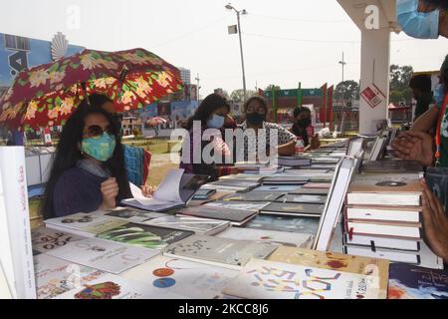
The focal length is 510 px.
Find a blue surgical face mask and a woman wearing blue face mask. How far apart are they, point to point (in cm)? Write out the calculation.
Blue surgical face mask: at (100, 147), depth ≈ 214.6 cm
Woman wearing blue face mask: at (87, 163), depth ≈ 212.7 cm
Offset in the image plane ≈ 8.6 cm
Depth offset = 214.6 − 212.7 = 1.9 cm
Straight-line distance = √(offset in the image plane² + depth offset²) = √(8.6² + 1.9²) = 8.8 cm
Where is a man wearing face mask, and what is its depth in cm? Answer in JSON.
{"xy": [260, 123], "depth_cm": 372.4}
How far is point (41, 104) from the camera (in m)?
2.86
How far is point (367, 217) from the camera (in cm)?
145.3
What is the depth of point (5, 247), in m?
1.12
